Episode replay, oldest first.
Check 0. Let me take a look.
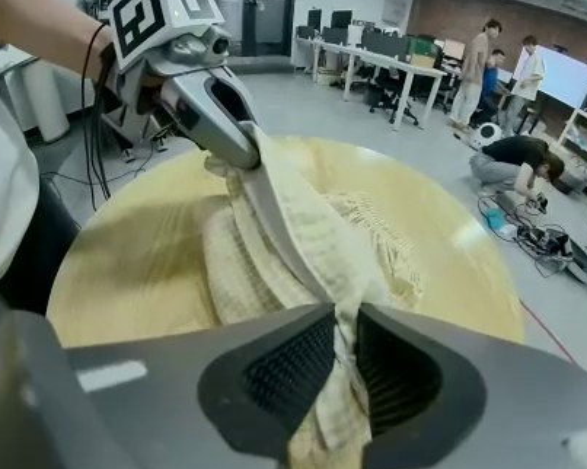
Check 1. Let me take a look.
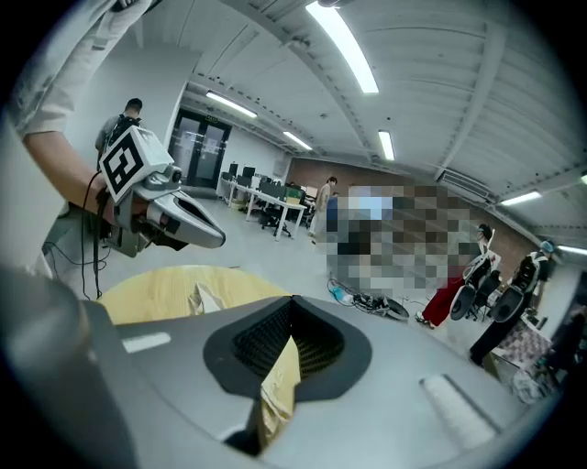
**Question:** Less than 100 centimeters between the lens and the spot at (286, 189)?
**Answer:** No.

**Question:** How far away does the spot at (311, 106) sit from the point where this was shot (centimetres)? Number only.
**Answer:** 243.9

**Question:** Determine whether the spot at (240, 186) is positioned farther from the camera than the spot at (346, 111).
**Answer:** Yes.

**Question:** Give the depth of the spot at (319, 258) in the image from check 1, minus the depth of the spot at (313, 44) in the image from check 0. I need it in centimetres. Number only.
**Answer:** -57.2

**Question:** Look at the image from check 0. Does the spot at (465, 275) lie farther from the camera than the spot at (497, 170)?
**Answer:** No.

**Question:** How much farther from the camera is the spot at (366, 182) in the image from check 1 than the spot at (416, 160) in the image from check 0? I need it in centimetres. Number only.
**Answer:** 241.3

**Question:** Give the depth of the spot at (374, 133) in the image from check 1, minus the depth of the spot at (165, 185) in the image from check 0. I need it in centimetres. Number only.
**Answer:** 229.6

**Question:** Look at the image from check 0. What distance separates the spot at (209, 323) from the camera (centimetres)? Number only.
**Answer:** 20.8

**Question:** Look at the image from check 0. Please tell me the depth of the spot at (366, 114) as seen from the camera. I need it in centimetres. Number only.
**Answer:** 251.3

